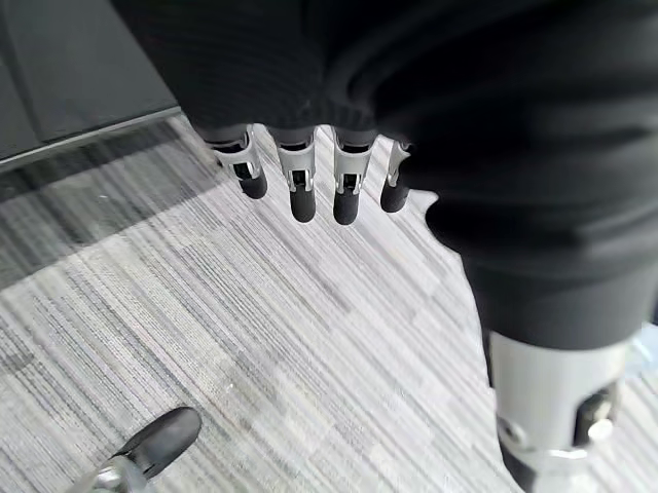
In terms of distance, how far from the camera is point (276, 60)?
6.4 cm

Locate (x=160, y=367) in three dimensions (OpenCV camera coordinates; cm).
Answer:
(-29.4, 17.2, 54.3)

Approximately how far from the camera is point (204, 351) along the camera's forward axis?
574 mm

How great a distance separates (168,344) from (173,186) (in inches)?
12.35

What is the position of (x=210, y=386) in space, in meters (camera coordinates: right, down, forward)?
(-0.219, 0.212, 0.561)

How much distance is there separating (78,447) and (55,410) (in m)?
0.07

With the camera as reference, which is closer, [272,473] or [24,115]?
[24,115]

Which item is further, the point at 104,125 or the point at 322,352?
the point at 322,352

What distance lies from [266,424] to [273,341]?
0.474 feet

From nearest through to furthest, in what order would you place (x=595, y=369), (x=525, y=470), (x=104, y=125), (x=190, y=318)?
1. (x=595, y=369)
2. (x=525, y=470)
3. (x=104, y=125)
4. (x=190, y=318)

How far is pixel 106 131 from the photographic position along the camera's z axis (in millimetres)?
389

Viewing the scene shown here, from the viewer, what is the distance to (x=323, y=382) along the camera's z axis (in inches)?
24.84

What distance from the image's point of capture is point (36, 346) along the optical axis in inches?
19.35

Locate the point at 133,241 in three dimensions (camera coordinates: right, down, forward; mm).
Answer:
(-371, -42, 590)

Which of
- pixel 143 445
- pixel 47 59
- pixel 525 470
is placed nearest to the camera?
pixel 525 470

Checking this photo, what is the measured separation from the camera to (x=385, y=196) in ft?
0.57

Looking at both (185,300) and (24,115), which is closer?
(24,115)

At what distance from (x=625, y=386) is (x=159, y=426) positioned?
49.75 inches

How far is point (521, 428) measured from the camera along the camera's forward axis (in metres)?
0.08

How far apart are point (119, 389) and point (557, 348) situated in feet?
2.04

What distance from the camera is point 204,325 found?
587mm

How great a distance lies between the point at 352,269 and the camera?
74.4 centimetres

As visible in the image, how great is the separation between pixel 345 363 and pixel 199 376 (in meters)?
0.28
